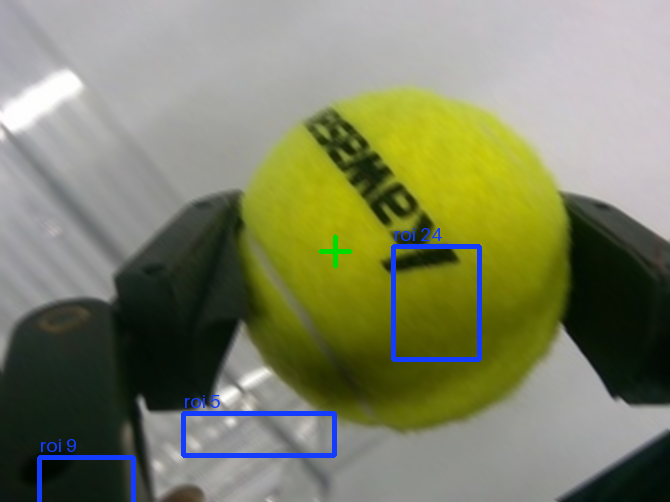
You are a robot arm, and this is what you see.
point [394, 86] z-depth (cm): 18.6
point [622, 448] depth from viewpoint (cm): 22.2
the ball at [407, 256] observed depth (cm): 7.4
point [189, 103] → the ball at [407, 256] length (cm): 14.5
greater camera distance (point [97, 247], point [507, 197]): point [97, 247]
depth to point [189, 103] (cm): 18.6
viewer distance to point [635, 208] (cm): 19.8
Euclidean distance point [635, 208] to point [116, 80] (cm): 22.9
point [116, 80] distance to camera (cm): 18.4
